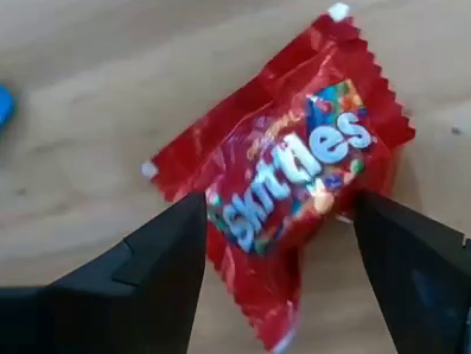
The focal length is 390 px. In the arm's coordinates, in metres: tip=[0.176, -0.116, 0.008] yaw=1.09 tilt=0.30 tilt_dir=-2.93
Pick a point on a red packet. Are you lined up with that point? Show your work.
Red packet: at (220, 212)
Going straight down, the gripper lands at: (288, 206)
Gap right in the picture ~ -0.021 m
Gap up in the picture ~ -0.003 m
Picture right, in the arm's axes = (cos(yaw), sin(yaw)) = (cos(1.09), sin(1.09)) = (0.462, 0.887)
Picture up, in the arm's axes = (-sin(yaw), cos(yaw)) = (-0.887, 0.462)
Move = gap right * picture right + gap up * picture up = -0.021 * (0.462, 0.887) + (-0.003) * (-0.887, 0.462) = (-0.007, -0.020) m
Goal = tip + move = (0.176, -0.116) + (-0.007, -0.020) = (0.169, -0.136) m
Length of the move = sqrt((-0.007)**2 + (-0.020)**2) = 0.021 m
Lined up (within 0.02 m)? 0.021 >= 0.02, so no
